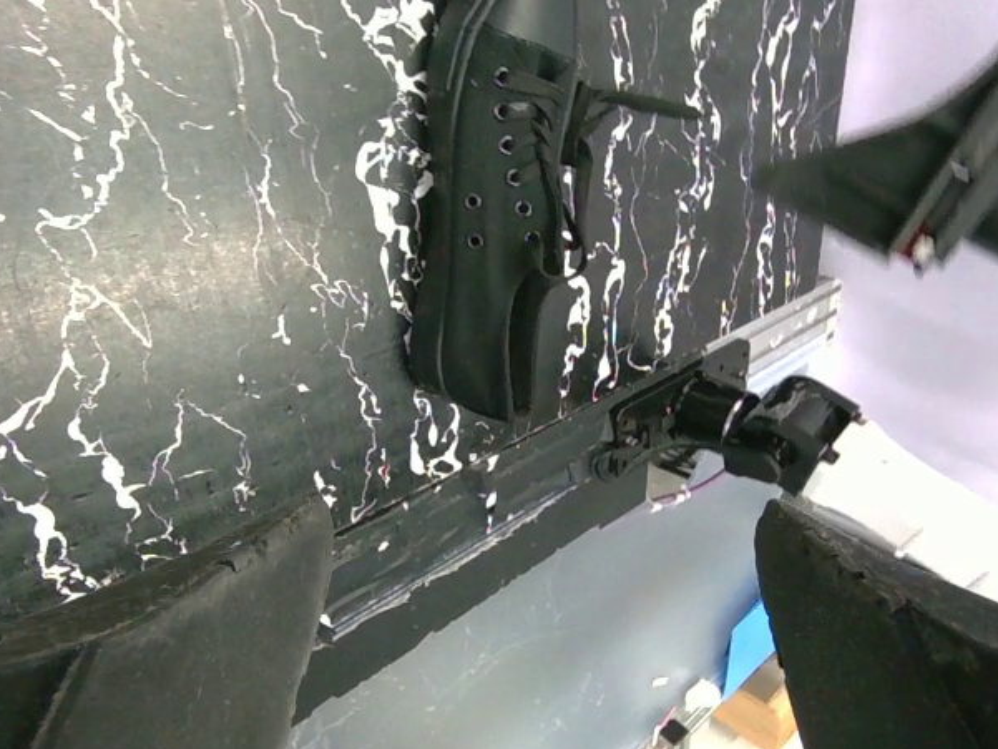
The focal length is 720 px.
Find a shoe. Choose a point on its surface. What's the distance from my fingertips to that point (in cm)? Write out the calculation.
Where the fingertips would meet: pixel (540, 491), depth ≈ 14.9 cm
Shoe: pixel (518, 112), depth ≈ 36.6 cm
Forward = object depth − fingertip depth = 36.6 − 14.9 = 21.7 cm
Right of the fingertips ≈ -1.4 cm
Down from the fingertips ≈ -16.8 cm
Total distance = √(forward² + right² + down²) = √(21.7² + (-1.4)² + (-16.8)²) = 27.5 cm
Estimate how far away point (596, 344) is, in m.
0.551
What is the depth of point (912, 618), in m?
0.083
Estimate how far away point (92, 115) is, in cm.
27.9
